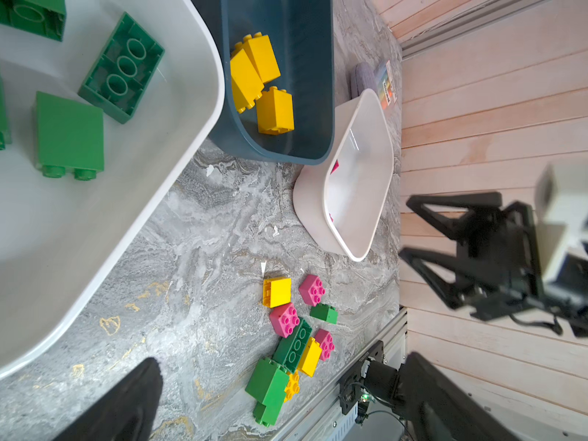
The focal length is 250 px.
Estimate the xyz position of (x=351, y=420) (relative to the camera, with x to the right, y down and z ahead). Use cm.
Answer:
(11.8, 39.0, 50.9)

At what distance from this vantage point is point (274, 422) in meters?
0.316

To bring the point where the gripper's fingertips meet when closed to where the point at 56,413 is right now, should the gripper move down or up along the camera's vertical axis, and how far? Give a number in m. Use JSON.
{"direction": "down", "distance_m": 0.076}

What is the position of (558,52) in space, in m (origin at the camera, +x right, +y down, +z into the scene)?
(0.569, -0.338, 0.578)

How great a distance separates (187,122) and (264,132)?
118 mm

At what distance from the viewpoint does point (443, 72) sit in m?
0.713

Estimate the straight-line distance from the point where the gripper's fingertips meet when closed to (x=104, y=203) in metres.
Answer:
0.175

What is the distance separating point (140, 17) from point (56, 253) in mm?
173

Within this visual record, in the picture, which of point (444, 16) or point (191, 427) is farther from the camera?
point (444, 16)

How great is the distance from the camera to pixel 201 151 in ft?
0.817

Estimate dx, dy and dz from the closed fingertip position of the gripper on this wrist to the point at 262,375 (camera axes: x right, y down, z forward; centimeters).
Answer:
(-3.3, 12.5, 20.4)

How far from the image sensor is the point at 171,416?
0.740 ft

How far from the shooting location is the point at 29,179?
0.151 meters

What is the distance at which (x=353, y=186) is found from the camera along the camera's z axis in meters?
0.491

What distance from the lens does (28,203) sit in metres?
0.151

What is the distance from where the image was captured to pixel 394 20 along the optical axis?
64.7cm

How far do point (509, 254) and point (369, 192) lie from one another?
266 millimetres

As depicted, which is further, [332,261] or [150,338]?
[332,261]

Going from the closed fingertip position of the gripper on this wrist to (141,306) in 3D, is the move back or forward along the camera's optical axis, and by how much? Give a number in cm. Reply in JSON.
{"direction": "forward", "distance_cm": 11.3}

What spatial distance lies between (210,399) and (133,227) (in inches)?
8.34

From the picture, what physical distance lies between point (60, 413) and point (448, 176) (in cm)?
84.8

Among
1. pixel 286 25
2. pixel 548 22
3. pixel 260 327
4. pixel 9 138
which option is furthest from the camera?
pixel 548 22

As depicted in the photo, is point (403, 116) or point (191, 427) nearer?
point (191, 427)

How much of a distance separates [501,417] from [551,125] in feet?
2.256

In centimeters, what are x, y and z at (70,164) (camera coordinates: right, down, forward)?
(-13.7, -3.2, 14.3)

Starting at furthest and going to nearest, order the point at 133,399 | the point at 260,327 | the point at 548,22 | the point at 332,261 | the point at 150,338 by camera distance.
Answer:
the point at 548,22 > the point at 332,261 > the point at 260,327 > the point at 150,338 > the point at 133,399

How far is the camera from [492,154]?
2.150 ft
